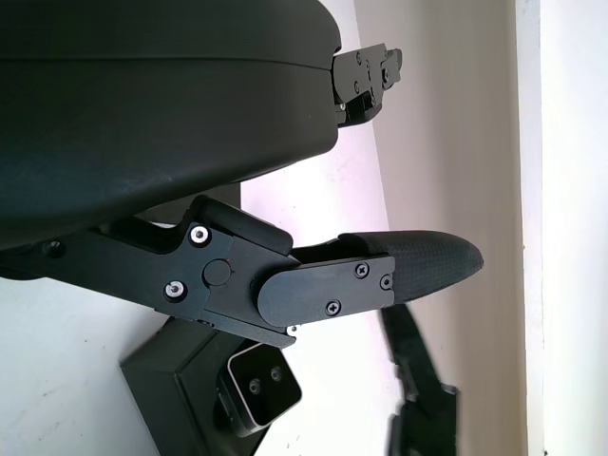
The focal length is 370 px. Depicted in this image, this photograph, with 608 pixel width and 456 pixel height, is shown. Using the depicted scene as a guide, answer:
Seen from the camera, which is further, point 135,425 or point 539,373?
point 539,373

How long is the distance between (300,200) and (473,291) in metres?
0.294

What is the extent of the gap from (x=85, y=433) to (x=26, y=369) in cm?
4.1

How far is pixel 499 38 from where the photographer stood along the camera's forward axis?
0.351 m

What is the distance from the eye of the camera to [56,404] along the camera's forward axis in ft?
0.491

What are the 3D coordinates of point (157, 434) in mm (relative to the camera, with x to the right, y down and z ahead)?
(-72, 103, 182)

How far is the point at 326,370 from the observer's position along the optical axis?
0.336 metres

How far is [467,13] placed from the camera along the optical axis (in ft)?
1.174

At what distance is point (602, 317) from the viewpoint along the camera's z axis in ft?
1.438

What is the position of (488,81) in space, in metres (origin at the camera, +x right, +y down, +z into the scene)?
(0.185, -0.144, 0.370)

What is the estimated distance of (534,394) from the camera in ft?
1.577

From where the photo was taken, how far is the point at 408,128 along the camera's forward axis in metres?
0.433

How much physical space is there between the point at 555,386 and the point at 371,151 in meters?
0.402

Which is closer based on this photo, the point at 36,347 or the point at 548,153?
the point at 36,347

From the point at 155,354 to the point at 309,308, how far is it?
11.9 cm

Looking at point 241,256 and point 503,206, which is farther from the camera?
point 503,206

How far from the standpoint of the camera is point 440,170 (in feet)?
1.423

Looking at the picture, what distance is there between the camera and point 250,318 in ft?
0.281

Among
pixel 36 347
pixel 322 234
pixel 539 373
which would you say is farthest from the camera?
pixel 539 373

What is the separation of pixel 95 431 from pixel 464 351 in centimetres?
48.1

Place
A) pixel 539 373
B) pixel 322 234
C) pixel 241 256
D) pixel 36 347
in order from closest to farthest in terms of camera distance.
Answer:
pixel 241 256 < pixel 36 347 < pixel 322 234 < pixel 539 373

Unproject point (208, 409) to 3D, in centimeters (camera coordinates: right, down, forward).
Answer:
(-4.4, 8.6, 17.3)
